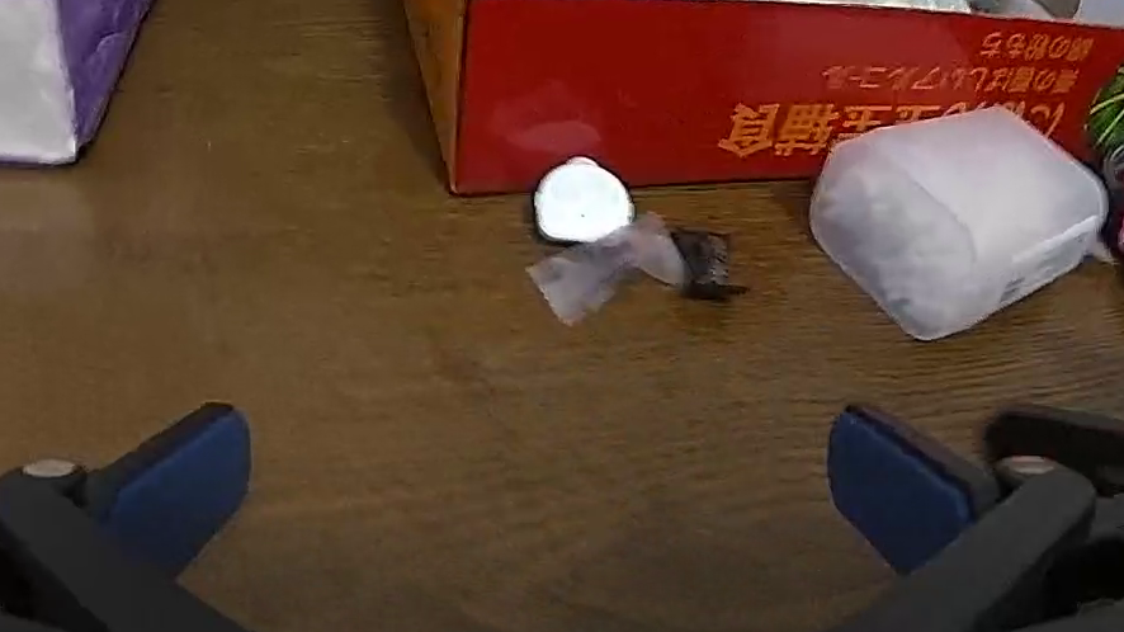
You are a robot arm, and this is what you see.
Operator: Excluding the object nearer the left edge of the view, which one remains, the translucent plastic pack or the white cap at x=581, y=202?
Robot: The translucent plastic pack.
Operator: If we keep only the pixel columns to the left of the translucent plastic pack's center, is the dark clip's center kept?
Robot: Yes.
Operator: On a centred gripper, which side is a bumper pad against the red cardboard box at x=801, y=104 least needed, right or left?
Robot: Left.
